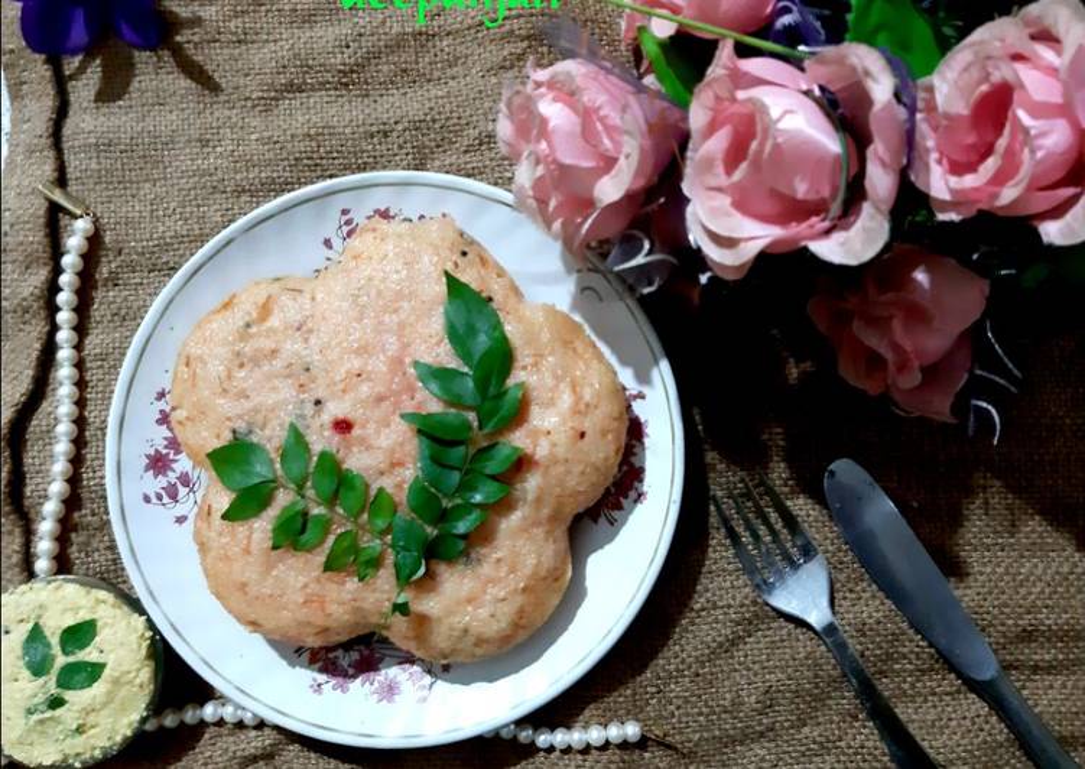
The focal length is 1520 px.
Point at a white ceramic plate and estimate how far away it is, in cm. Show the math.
Pixel: (383, 671)
Edge pixels: (145, 324), (621, 632)
Size in the image = √((621 − 145)² + (632 − 324)²) = 567 px
True size ≈ 24.6 cm
Distance from the camera = focal length × true size ÷ size in the image = 1520 × 24.6 ÷ 567 = 65.9 cm
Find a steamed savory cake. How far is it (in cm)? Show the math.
Pixel: (357, 417)
Edge pixels: (223, 304), (565, 573)
Size in the image = √((565 − 223)² + (573 − 304)²) = 435 px
True size ≈ 18.1 cm
Distance from the camera = focal length × true size ÷ size in the image = 1520 × 18.1 ÷ 435 = 63.2 cm
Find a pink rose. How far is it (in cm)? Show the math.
Pixel: (792, 156)
Edge pixels: (694, 237), (893, 78)
Size in the image = √((893 − 694)² + (237 − 78)²) = 255 px
True size ≈ 8.7 cm
Distance from the camera = focal length × true size ÷ size in the image = 1520 × 8.7 ÷ 255 = 51.9 cm
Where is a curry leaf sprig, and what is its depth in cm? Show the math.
Pixel: (435, 479)
Edge pixels: (273, 548), (519, 383)
Size in the image = √((519 − 273)² + (548 − 383)²) = 296 px
True size ≈ 12.0 cm
Distance from the camera = focal length × true size ÷ size in the image = 1520 × 12.0 ÷ 296 = 61.6 cm
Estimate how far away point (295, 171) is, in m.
0.688
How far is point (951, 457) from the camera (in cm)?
66.9
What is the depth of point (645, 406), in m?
0.652
